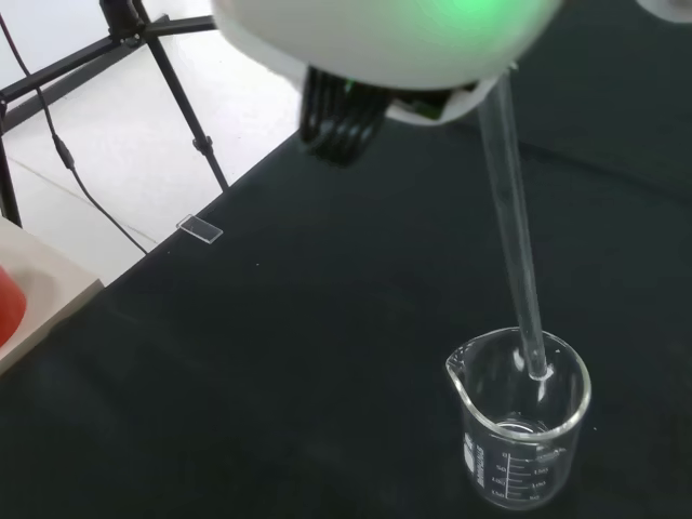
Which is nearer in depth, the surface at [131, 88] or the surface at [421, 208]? The surface at [421, 208]
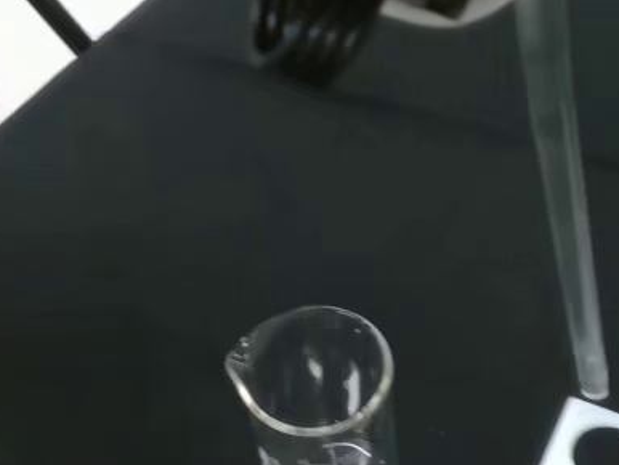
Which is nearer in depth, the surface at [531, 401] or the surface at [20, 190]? The surface at [531, 401]
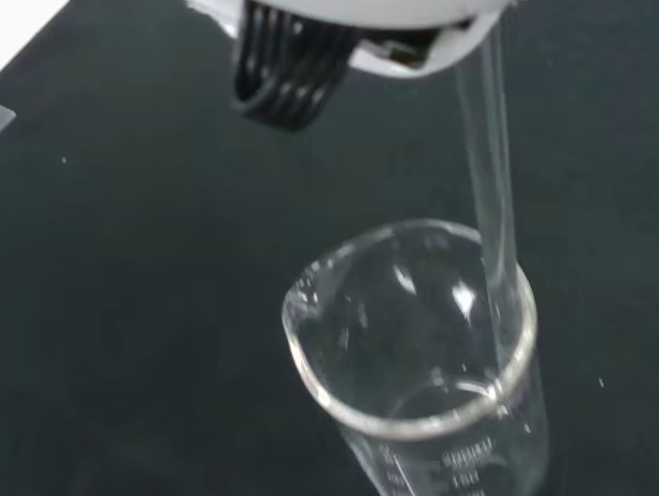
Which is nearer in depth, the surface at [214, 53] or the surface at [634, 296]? The surface at [634, 296]
